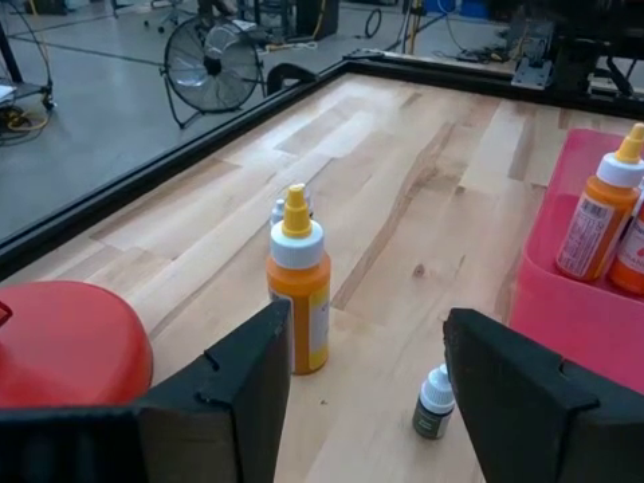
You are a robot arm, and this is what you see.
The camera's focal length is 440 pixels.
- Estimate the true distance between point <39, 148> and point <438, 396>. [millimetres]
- About 2734 millimetres apart.
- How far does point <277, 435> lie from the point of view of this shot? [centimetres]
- Roughly 9.1 centimetres.
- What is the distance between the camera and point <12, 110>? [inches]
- 107.7 inches.
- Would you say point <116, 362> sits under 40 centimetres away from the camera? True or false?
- True.
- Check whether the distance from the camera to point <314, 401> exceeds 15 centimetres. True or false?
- True.
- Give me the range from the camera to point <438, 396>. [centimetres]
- Point <438, 396> sits about 22.4 centimetres away.
